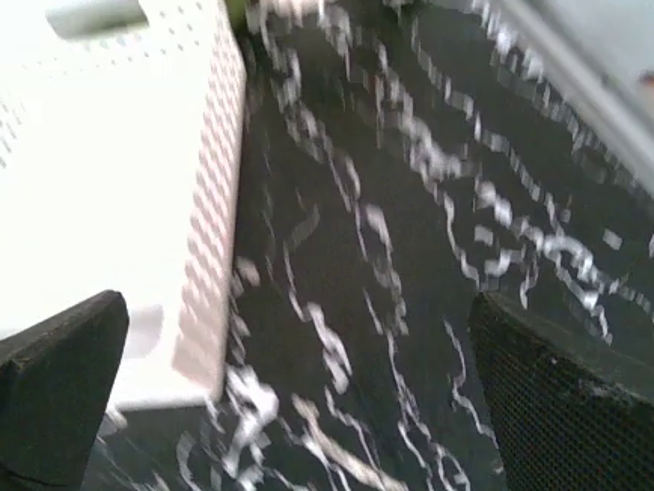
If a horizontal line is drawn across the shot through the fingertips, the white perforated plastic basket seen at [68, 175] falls above it.
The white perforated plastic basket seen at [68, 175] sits 456 millimeters from the camera.
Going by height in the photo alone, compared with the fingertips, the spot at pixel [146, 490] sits lower.
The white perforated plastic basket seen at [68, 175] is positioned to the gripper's left.
